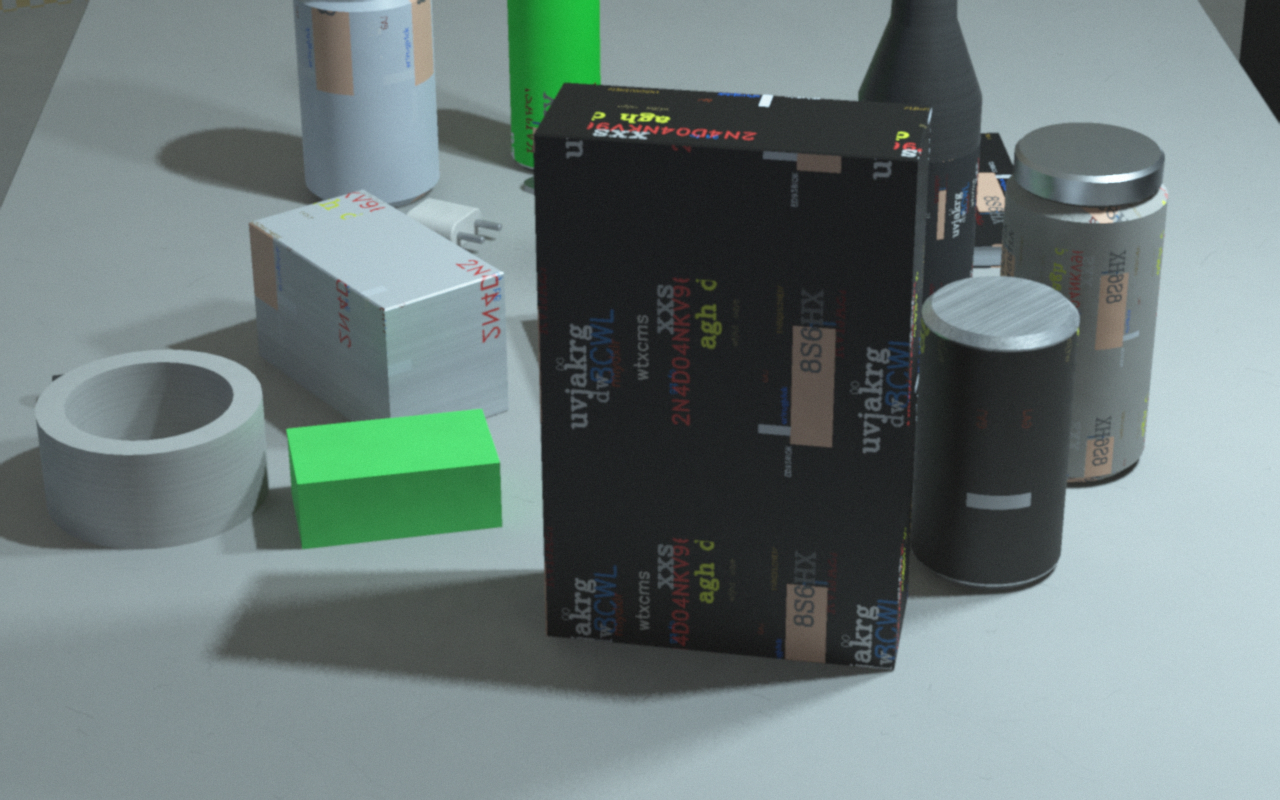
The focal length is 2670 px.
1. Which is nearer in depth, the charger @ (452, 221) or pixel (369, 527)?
pixel (369, 527)
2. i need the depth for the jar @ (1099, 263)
117.4cm
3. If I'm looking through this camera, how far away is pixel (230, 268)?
144.4cm
